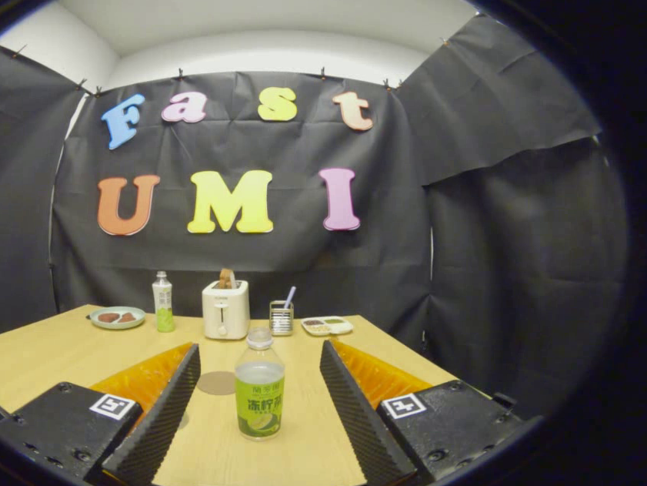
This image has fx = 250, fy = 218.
**Please report the distance between the lens and the shallow tray @ (327,325). (in millimetres)**
712 millimeters

**Please report the distance between the lens and the round brown coaster @ (216,382). (in millimetres)**
347 millimeters

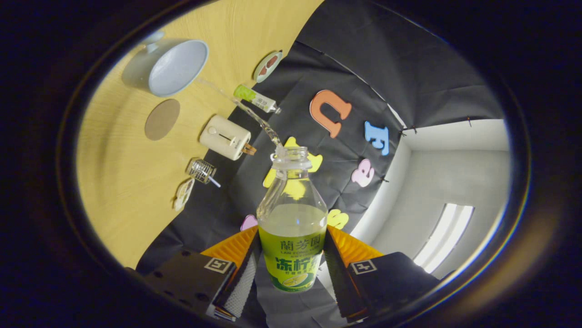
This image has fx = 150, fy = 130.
**Please report the distance between the lens and the tilted bottle @ (293,228). (in millimetres)**
97 millimeters

**Please report the distance between the lens and the point at (198,210). (in millimetres)**
661 millimeters

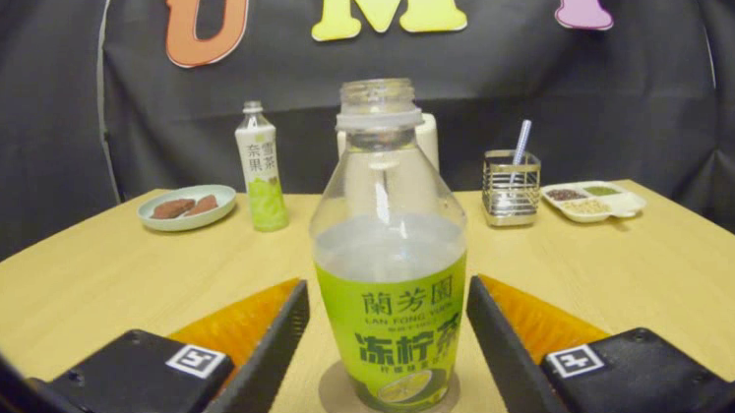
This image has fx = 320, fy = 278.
**Please report the distance between the lens and the bottle @ (390,270). (in millimetres)**
108 millimeters

**Please report the distance between the lens and the point at (489,215). (in millimetres)**
395 millimeters

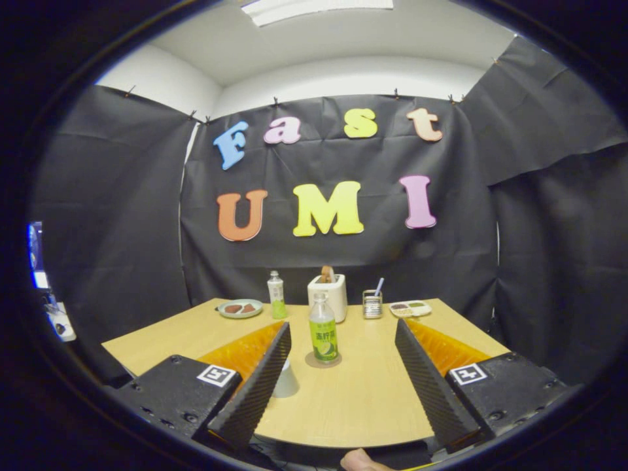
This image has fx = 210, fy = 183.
**Please report the distance between the lens and the coaster @ (313,360). (in millimetres)**
422 millimeters

**Please report the distance between the lens and the divided tray @ (410,309). (in millimetres)**
661 millimeters

